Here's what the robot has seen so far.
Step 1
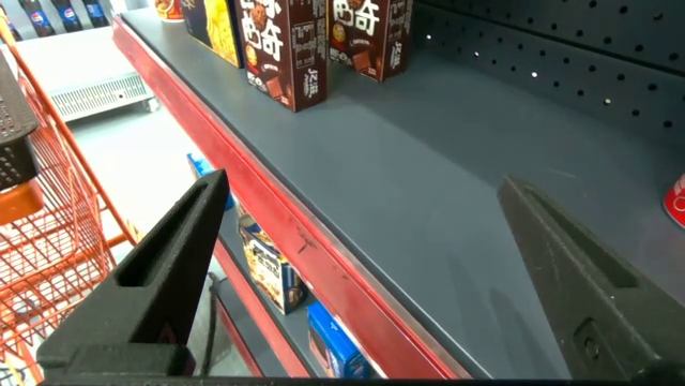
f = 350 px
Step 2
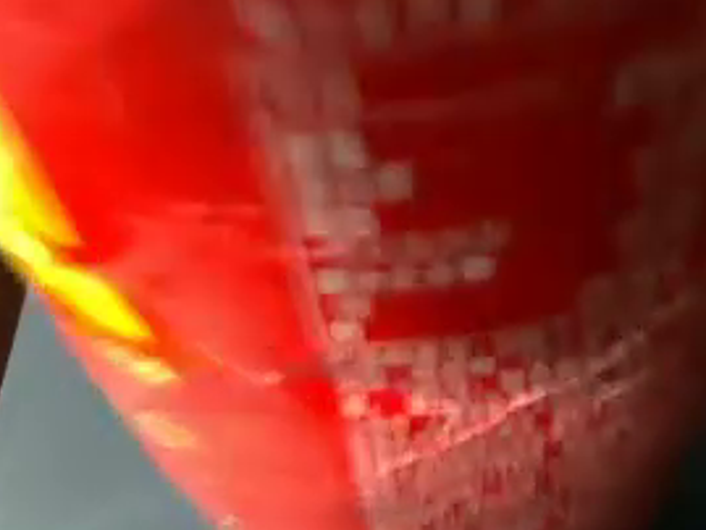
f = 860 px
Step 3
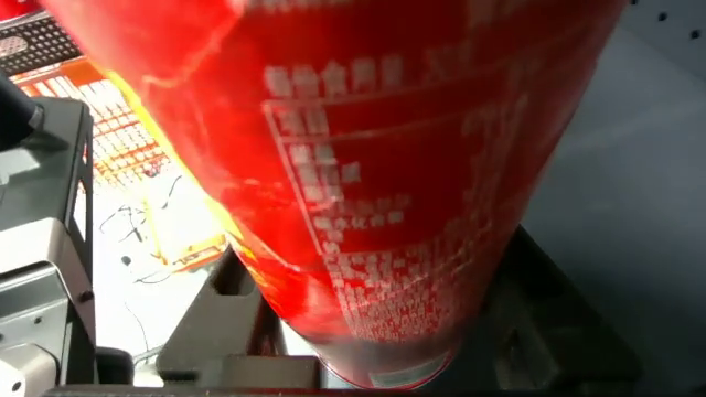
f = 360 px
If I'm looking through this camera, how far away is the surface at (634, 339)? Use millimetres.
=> 149 mm from the camera.
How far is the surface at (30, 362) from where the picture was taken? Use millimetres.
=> About 284 mm from the camera.
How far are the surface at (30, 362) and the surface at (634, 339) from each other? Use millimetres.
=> I'd say 403 mm.
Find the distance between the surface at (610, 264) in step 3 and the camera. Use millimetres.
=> That's 165 mm.
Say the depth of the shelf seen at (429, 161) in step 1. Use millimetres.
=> Close to 289 mm.
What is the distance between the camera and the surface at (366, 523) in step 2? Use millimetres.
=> Roughly 79 mm from the viewpoint.
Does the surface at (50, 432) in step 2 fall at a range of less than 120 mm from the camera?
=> no
